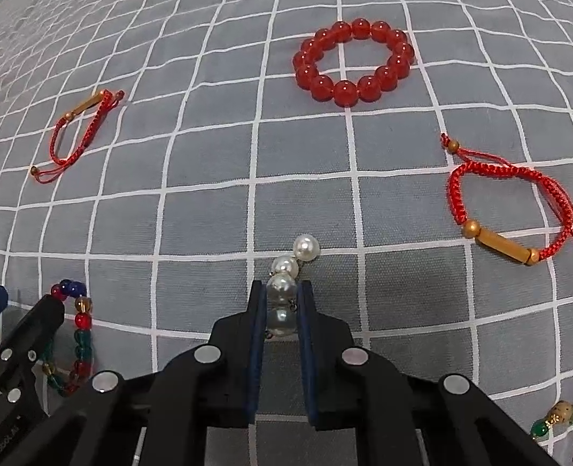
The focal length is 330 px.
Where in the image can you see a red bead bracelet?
[346, 93]

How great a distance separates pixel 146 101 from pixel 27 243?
0.434 feet

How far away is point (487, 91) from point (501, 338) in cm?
13.4

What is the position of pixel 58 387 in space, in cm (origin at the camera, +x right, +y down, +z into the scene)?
(-13.7, 9.6, 14.8)

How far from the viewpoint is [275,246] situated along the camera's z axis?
147mm

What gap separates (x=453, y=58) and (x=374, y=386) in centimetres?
19.1

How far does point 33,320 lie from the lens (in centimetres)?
12.5

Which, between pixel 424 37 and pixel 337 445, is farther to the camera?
pixel 424 37

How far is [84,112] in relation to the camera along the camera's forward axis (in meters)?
0.209

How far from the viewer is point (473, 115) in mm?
149

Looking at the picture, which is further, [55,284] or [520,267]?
[55,284]

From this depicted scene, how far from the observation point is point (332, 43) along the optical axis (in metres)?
0.182

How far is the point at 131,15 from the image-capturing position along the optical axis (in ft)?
0.816

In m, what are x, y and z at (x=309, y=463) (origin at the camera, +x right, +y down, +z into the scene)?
(0.010, 0.100, 0.117)

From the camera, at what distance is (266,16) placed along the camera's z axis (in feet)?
0.672

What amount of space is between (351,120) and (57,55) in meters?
0.330

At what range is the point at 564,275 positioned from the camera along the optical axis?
0.383 feet

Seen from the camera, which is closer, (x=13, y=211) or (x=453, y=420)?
(x=453, y=420)
